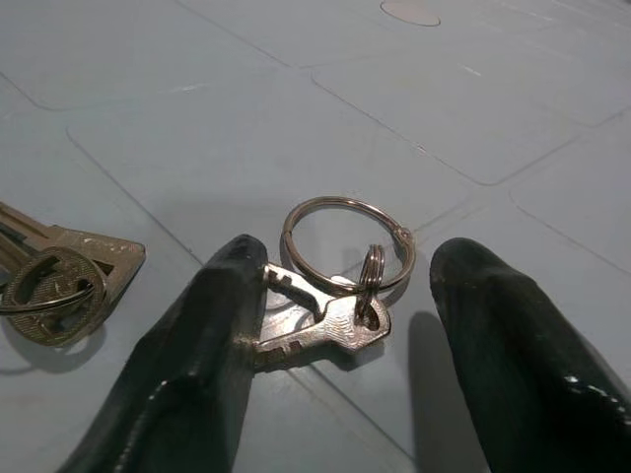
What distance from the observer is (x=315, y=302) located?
103mm

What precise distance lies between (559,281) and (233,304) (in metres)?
0.110

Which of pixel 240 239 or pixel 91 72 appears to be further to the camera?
pixel 91 72

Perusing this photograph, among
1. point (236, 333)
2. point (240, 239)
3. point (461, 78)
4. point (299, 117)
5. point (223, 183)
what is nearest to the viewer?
point (236, 333)

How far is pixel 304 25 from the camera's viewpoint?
0.248m

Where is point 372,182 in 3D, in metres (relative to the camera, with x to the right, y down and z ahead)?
(0.021, -0.017, 0.149)

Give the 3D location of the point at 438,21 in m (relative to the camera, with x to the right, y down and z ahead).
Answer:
(0.095, -0.160, 0.308)

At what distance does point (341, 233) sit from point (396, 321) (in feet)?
0.113

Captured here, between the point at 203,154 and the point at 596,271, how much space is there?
143mm

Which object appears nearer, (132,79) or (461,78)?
(132,79)

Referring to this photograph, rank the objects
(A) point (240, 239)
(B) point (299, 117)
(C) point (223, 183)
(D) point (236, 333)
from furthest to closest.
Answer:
(B) point (299, 117) → (C) point (223, 183) → (A) point (240, 239) → (D) point (236, 333)

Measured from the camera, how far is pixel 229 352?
67mm

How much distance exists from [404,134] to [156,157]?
10.3 cm

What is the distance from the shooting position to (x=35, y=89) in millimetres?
150

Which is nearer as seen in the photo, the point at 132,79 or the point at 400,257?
the point at 400,257

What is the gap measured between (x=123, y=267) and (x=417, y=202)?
9.8 cm

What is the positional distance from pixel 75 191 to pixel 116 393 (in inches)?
3.19

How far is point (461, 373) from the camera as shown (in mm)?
90

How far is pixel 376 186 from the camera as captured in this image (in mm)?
148

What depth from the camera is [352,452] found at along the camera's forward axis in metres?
0.084

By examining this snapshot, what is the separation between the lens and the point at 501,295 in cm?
7.1

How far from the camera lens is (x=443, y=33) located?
28.6 cm

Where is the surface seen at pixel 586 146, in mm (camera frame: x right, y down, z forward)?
(135, -42, 200)
